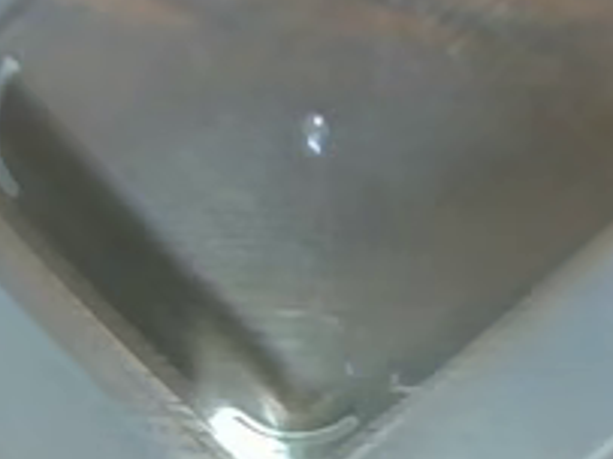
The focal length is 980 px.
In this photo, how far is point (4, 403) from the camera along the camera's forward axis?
23.3cm

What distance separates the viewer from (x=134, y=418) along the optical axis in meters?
0.288

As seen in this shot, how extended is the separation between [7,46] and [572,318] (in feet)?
0.591

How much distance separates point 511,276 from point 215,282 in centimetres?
8.7

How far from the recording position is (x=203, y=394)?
0.298 meters

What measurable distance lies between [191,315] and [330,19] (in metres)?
0.095

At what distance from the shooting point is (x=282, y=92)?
0.919ft

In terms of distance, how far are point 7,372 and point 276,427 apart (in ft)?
0.293

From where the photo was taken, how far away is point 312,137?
282 millimetres

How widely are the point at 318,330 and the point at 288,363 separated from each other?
0.046ft

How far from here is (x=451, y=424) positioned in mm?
297

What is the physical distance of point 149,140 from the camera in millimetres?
284

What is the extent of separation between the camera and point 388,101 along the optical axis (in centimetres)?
28.0

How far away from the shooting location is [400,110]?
28.0 centimetres

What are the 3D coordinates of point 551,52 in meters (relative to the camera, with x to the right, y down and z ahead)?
(0.069, -0.050, 0.276)

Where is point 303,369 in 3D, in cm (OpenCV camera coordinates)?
(-0.1, 4.3, 29.6)

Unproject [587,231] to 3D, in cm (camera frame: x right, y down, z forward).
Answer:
(8.2, 0.1, 28.5)

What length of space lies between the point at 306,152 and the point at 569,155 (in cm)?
7.6
